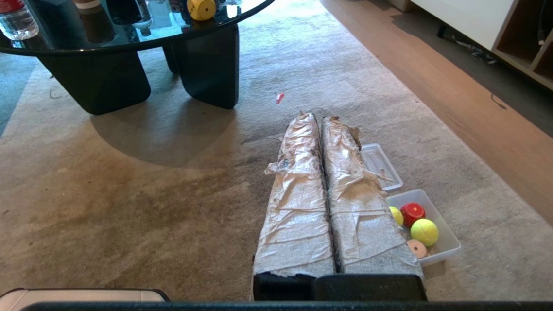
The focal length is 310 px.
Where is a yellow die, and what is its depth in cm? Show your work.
Position in the image: (200, 3)
Edges: (187, 6), (215, 6)
Size in the image = 215 - 187 = 28 px
Physical size ≈ 6.5 cm
Distance from the camera = focal length * physical size / size in the image = 310 * 6.5 / 28 = 72.0 cm
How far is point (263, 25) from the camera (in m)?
1.737
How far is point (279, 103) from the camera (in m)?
1.235
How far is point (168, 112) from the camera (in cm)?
120.8
